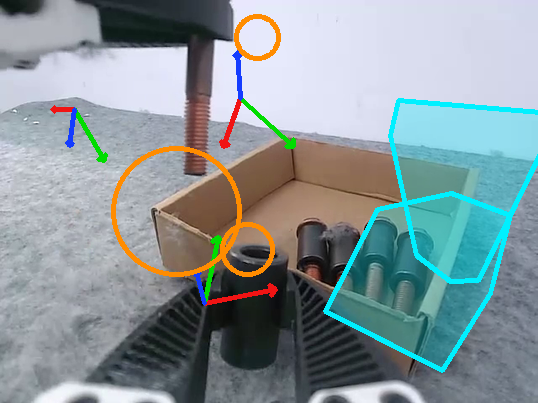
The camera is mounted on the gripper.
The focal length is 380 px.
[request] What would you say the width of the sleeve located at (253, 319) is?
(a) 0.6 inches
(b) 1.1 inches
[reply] a
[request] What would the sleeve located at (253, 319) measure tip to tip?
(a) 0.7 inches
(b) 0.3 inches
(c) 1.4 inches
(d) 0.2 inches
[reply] c
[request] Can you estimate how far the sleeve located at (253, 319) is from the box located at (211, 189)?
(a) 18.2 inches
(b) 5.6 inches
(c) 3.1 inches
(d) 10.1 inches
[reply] b
